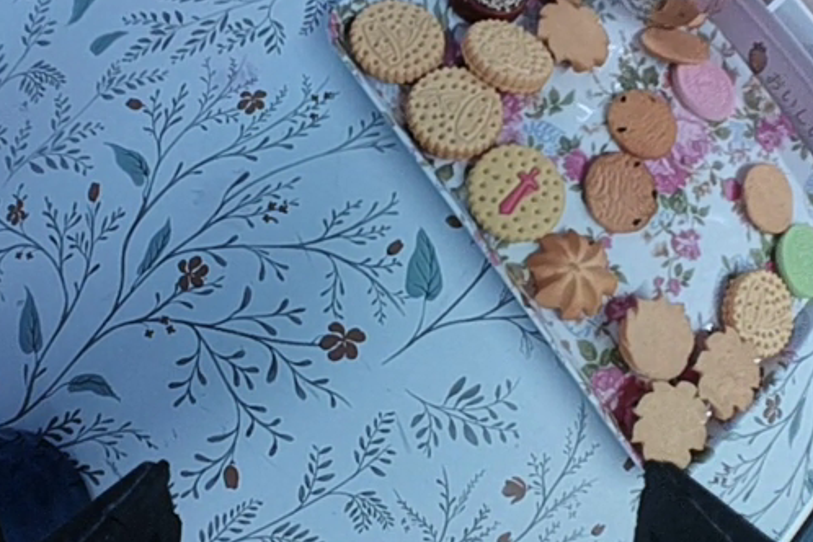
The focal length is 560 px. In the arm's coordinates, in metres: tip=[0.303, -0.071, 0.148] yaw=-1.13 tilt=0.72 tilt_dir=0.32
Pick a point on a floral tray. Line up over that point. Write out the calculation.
Floral tray: pixel (697, 242)
Going straight down, the gripper lands at: (371, 427)
Error right in the image ≈ 0.171 m
Error up in the image ≈ 0.085 m
Image right, in the arm's axes = (cos(yaw), sin(yaw)) = (cos(-1.13), sin(-1.13)) = (0.427, -0.904)
Image up, in the arm's axes = (-sin(yaw), cos(yaw)) = (0.904, 0.427)
Move = error right · image right + error up · image up = 0.171 · (0.427, -0.904) + 0.085 · (0.904, 0.427) = (0.150, -0.118) m
Goal = tip + move = (0.303, -0.071) + (0.150, -0.118) = (0.453, -0.189) m
Distance to move = √(0.150² + (-0.118)²) = 0.191 m
Lined up before moving (within 0.02 m)? 0.191 ≥ 0.02, so no
